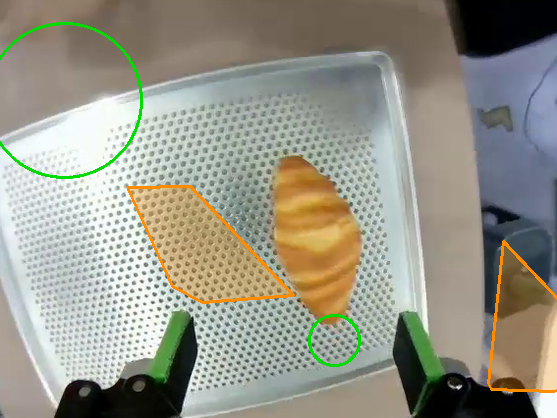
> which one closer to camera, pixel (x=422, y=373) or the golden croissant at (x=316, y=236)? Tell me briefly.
Going with pixel (x=422, y=373).
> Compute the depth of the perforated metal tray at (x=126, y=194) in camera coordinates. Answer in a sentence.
Its depth is about 28.7 cm.
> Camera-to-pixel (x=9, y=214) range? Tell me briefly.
Depth: 27.2 cm.
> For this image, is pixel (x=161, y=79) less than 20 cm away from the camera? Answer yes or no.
no
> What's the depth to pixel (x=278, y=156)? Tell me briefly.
Maybe 29.6 cm.
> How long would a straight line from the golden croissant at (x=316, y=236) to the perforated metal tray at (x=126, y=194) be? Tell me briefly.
About 16.5 cm, straight-line.
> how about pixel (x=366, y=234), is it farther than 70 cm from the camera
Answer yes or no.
no
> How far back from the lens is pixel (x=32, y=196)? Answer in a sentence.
Pixel (x=32, y=196) sits about 27.4 cm away.
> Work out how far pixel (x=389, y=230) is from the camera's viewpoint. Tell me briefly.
Looks like 31.7 cm.
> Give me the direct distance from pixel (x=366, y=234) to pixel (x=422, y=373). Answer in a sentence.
It's about 22.5 cm.
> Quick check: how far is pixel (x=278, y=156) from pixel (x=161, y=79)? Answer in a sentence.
It's about 12.1 cm.
